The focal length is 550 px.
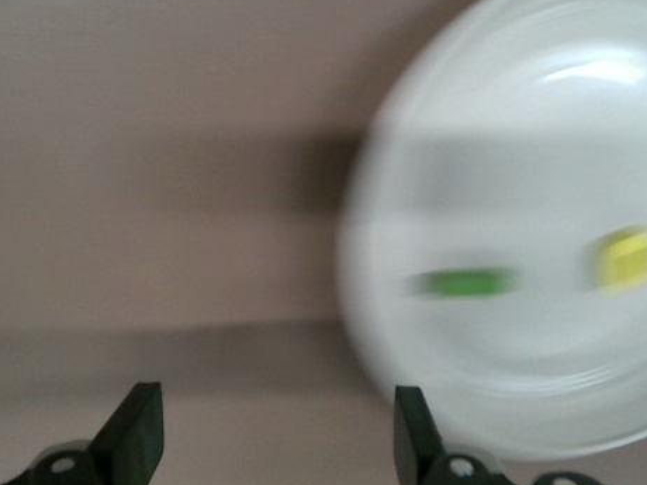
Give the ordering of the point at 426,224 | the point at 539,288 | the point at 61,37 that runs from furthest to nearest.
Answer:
the point at 539,288 > the point at 426,224 > the point at 61,37

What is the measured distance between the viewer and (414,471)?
4.91 inches

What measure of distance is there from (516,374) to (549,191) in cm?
8.2

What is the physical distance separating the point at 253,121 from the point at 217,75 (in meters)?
0.02

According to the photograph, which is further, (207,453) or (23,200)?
(207,453)

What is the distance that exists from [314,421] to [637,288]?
15.1 centimetres

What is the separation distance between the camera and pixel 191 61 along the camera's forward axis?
184 millimetres

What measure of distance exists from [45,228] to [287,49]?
0.11 metres

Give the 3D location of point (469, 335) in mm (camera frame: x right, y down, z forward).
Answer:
(61, 39, 230)

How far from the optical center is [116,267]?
0.20 meters

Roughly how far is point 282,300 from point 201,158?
0.07 m

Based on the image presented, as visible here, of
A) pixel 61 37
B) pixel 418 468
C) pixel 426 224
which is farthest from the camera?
pixel 426 224

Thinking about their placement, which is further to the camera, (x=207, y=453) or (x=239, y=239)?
(x=207, y=453)

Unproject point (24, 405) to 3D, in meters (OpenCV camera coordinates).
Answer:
(-0.120, 0.065, 0.219)

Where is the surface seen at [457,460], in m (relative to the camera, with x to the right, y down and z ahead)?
(0.028, 0.045, 0.116)

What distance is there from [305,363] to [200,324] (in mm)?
47

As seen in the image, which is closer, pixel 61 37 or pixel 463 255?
pixel 61 37

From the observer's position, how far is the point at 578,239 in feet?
0.73

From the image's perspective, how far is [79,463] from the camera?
0.12 meters

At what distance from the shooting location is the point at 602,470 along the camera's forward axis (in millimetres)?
274

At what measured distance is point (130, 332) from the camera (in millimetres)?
215

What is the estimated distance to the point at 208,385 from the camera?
228 mm

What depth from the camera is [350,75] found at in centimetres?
19.3
